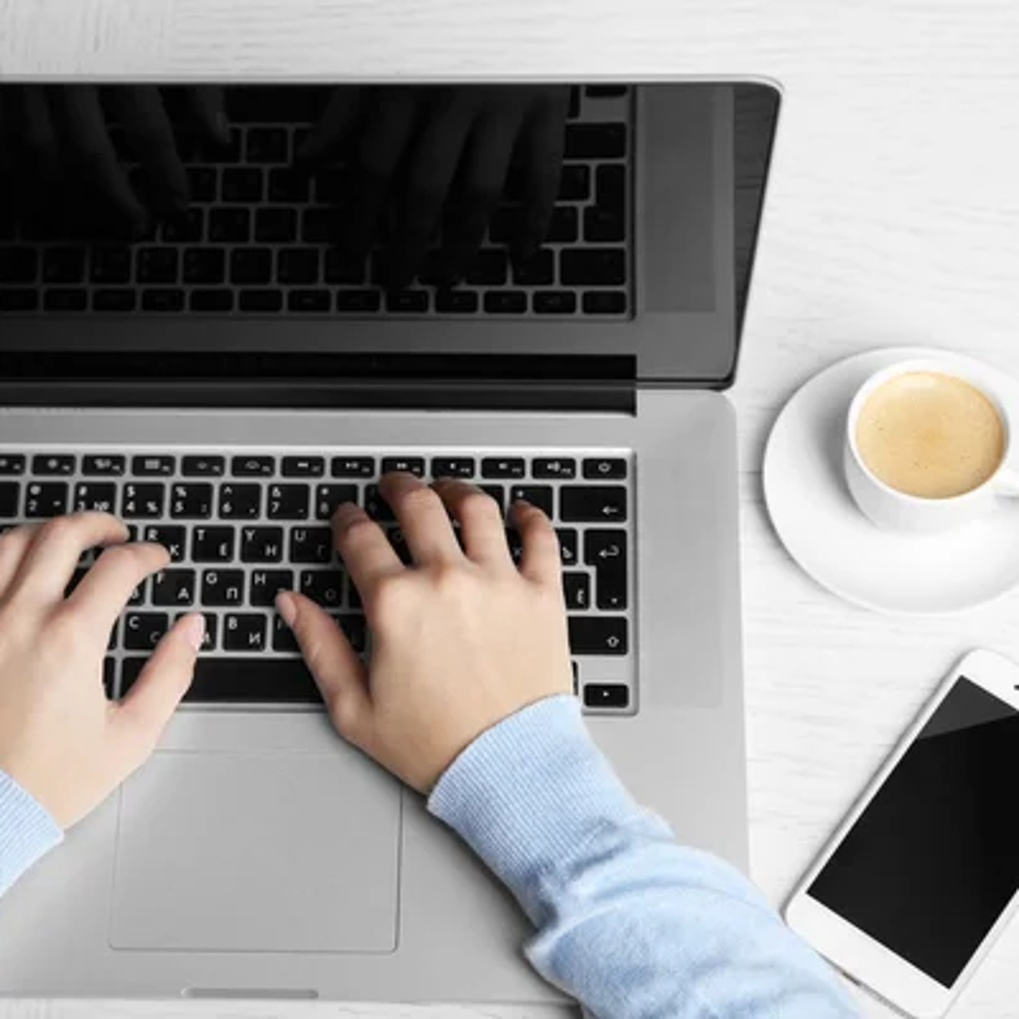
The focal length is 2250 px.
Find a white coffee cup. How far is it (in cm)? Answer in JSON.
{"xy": [946, 508], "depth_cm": 83.4}
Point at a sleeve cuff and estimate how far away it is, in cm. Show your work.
Pixel: (536, 798)
Edges: (429, 798), (658, 819)
Size in pixels = sqrt((658 - 429)**2 + (819 - 798)**2) = 230 px
Real size ~ 8.5 cm
Distance = focal length * real size / size in pixels = 2250 * 8.5 / 230 = 83.2 cm
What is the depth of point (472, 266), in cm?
83.9
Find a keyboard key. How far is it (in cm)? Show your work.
Pixel: (240, 678)
Edges: (121, 676), (314, 684)
Size in pixels = sqrt((314 - 121)**2 + (684 - 676)**2) = 193 px
Real size ~ 7.5 cm
Distance = focal length * real size / size in pixels = 2250 * 7.5 / 193 = 87.4 cm
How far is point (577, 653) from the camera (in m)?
0.865
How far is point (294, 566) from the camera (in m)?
0.878
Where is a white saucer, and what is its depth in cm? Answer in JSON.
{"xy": [890, 554], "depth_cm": 86.5}
